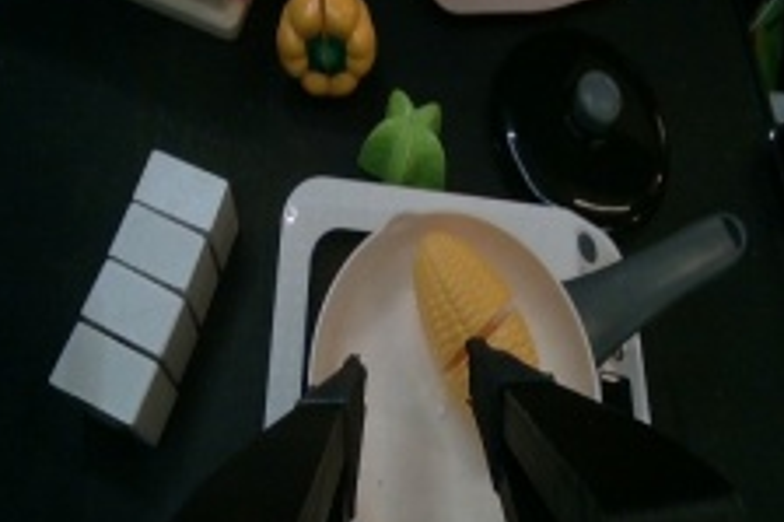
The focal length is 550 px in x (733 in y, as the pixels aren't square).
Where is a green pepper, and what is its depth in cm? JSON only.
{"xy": [397, 141], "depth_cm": 27.9}
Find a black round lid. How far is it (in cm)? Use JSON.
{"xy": [603, 120], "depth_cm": 30.4}
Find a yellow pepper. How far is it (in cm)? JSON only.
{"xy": [327, 26], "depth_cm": 27.9}
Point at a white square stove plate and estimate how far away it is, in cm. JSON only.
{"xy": [334, 243], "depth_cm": 25.2}
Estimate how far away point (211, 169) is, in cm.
28.0
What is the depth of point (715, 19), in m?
0.369
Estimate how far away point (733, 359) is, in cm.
29.6
